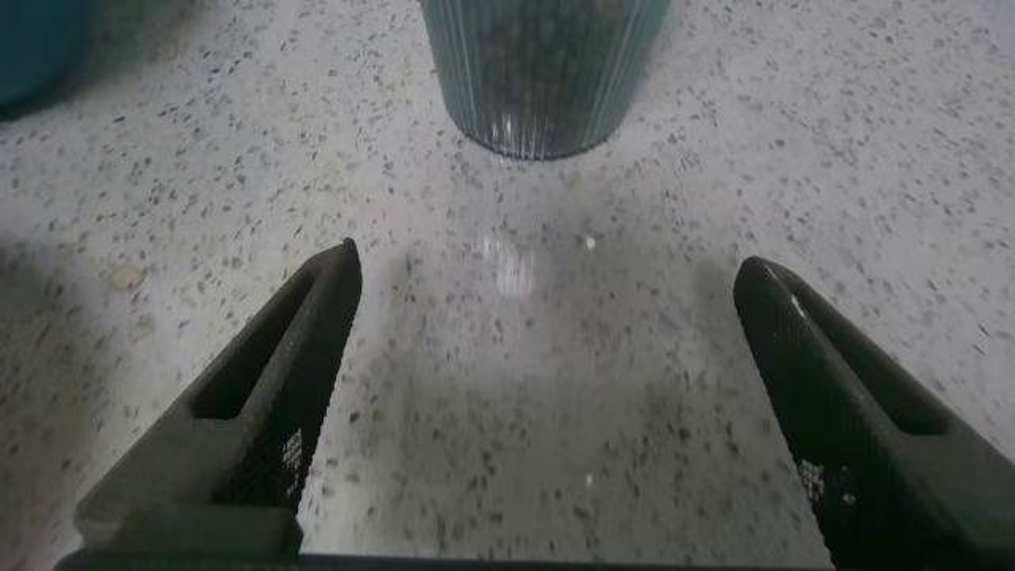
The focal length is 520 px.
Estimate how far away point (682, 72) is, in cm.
20.0
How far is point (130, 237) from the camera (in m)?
0.169
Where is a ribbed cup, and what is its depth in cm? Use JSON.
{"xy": [541, 57], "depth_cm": 13.9}
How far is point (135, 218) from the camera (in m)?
0.172
